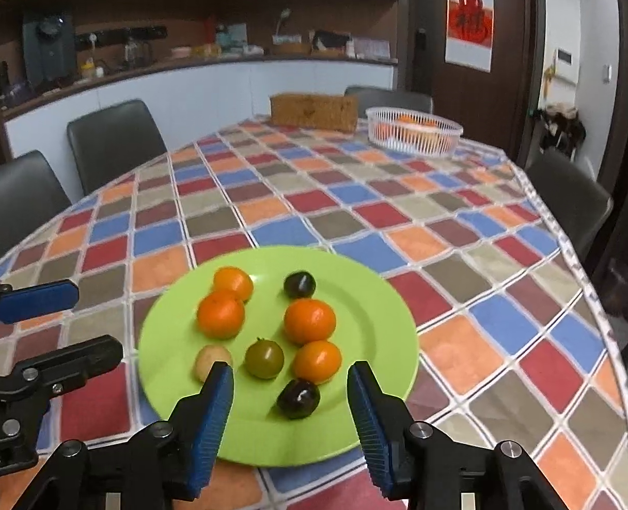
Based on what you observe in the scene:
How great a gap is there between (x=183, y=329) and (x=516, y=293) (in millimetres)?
349

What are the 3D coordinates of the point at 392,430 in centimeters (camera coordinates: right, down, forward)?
(2.3, 4.9, 7.9)

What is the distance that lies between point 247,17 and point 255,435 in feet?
8.162

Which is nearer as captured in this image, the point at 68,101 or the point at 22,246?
the point at 22,246

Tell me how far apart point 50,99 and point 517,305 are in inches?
49.95

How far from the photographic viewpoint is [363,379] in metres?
0.106

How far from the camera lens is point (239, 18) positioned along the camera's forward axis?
71.26 inches

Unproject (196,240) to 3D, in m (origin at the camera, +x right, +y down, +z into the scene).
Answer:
(-0.143, -0.020, 0.371)

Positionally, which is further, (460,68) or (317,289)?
(460,68)

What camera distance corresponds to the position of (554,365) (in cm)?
22.8

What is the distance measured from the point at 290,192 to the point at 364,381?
41.3 centimetres

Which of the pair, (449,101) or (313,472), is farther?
(449,101)

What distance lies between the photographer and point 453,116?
78.03 inches

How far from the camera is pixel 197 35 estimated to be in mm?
1721

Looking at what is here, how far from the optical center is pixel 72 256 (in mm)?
342

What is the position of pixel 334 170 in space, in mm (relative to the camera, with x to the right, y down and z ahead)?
(40, -159, 582)

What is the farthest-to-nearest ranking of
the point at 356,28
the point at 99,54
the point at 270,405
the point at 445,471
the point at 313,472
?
the point at 356,28 → the point at 99,54 → the point at 270,405 → the point at 313,472 → the point at 445,471

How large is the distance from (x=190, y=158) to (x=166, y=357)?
21.93 inches

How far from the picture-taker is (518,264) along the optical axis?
358mm

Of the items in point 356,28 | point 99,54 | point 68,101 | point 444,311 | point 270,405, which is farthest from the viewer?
point 356,28

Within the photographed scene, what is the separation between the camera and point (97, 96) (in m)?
0.858

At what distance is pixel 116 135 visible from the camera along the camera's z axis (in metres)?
0.919

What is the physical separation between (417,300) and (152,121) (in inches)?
46.74
